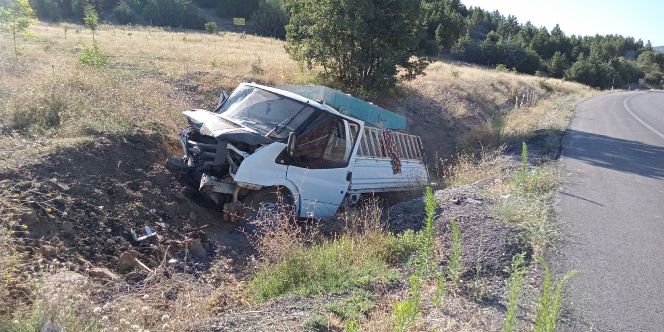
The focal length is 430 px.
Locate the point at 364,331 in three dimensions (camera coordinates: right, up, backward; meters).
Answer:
(0.26, -1.31, -3.43)

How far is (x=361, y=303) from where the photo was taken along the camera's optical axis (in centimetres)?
395

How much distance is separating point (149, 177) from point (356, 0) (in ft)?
33.3

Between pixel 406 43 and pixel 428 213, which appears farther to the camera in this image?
pixel 406 43

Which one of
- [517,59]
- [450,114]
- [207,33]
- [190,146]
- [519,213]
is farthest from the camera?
[517,59]

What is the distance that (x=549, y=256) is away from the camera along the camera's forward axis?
4.76 metres

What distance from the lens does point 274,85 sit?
582 inches

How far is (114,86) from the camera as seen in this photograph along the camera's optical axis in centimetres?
974

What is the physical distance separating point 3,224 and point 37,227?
54 centimetres

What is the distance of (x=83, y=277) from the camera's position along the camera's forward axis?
4082mm

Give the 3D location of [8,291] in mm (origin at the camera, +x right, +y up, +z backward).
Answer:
(-2572, -996, -3441)

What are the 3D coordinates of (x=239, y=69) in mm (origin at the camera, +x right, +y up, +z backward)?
(-3557, 3716, -16625)

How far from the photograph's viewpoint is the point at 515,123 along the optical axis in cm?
1695

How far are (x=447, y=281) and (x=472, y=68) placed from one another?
36.4 meters

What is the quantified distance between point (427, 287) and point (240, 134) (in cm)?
334

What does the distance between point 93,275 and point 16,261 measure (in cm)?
82

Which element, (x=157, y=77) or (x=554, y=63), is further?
(x=554, y=63)

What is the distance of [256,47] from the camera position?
2748cm

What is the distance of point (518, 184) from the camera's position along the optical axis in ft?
22.5

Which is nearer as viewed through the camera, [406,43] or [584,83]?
[406,43]

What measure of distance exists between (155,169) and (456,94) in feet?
55.8

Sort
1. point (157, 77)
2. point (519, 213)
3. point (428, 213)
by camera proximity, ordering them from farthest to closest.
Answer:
point (157, 77) → point (519, 213) → point (428, 213)

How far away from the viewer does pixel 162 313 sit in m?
3.80
